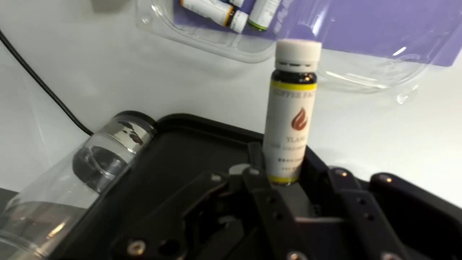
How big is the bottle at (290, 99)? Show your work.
Physical size ≈ 7.9 cm
Edge pixels: (278, 183), (300, 40)
Size in pixels = √((300 - 278)² + (183 - 40)²) = 145 px
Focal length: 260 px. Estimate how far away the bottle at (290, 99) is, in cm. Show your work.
Depth = focal length × physical size / size in pixels = 260 × 7.9 / 145 = 14.2 cm
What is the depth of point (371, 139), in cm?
36.7
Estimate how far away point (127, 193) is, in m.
0.306
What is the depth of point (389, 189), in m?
0.114
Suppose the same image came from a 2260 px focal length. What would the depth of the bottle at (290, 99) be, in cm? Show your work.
Depth = focal length × physical size / size in pixels = 2260 × 7.9 / 145 = 123.1 cm
